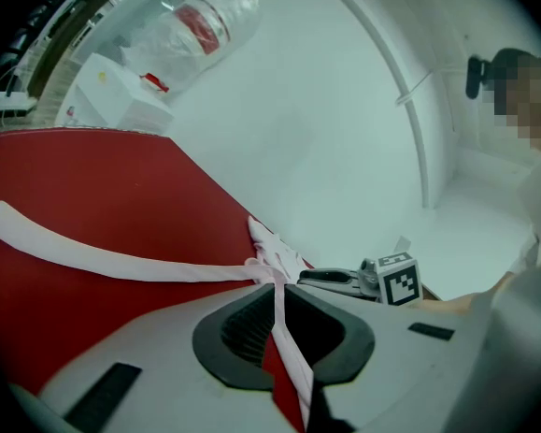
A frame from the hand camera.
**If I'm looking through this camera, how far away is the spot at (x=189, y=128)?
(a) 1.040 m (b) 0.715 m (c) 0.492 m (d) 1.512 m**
(c)

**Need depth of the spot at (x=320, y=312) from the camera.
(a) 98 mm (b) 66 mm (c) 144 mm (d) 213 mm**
(b)

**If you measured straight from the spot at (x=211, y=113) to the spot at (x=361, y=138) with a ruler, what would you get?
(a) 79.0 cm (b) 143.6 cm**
(a)

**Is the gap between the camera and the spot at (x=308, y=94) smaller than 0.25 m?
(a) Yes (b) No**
(b)

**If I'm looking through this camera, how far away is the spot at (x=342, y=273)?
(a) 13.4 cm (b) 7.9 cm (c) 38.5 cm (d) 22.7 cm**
(d)

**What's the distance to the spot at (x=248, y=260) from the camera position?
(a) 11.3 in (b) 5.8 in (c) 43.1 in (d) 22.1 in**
(a)

